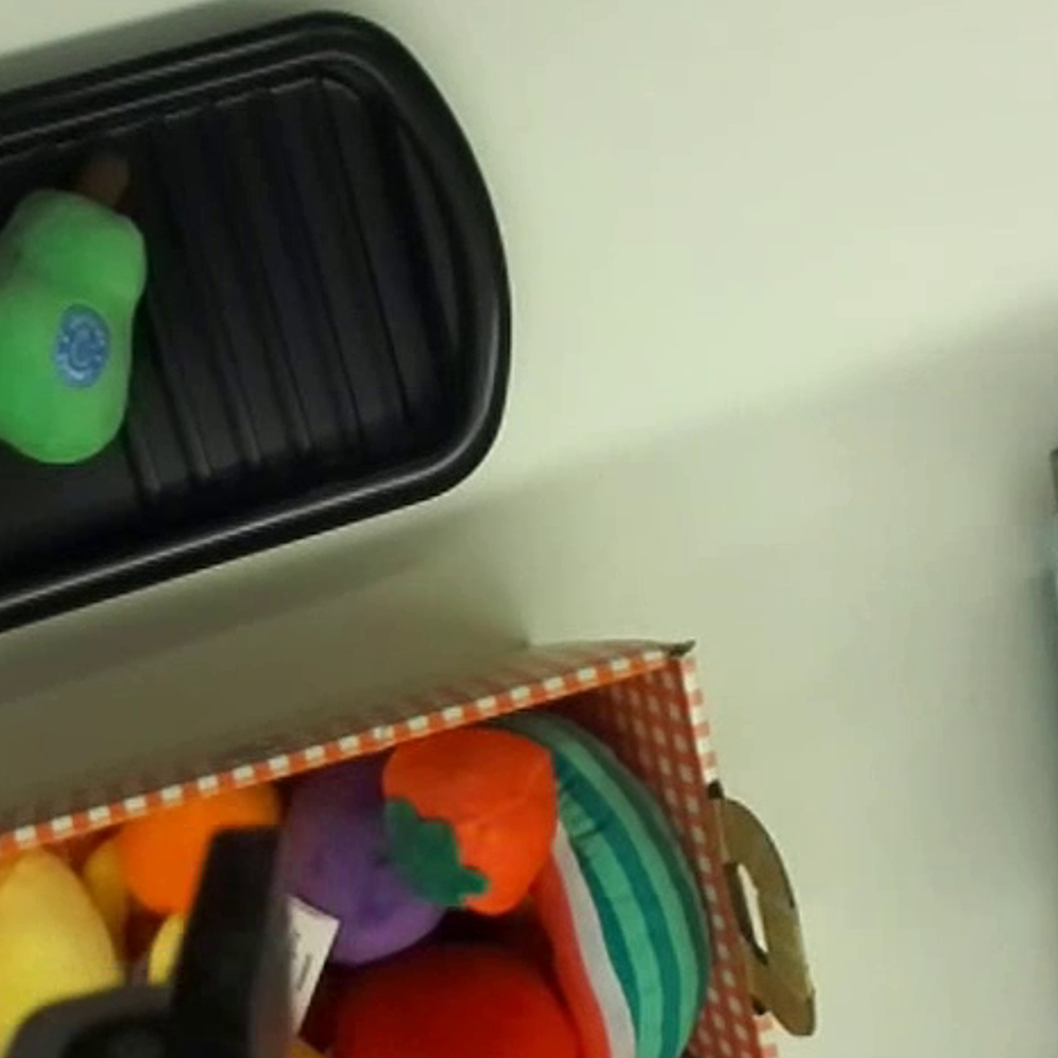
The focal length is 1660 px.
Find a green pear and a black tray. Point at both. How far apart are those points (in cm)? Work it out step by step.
Green pear: at (28, 331), depth ≈ 46.9 cm
Black tray: at (311, 277), depth ≈ 54.1 cm
Offset across the image ≈ 8.2 cm
Depth offset = 54.1 − 46.9 = 7.2 cm
Distance = √(offset across the image² + depth offset²) = √(8.2² + 7.2²) = 10.9 cm
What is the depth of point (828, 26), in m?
0.562
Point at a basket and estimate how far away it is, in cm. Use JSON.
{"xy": [220, 775], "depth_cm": 48.4}
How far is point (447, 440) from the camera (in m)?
0.549
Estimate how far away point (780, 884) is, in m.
0.476
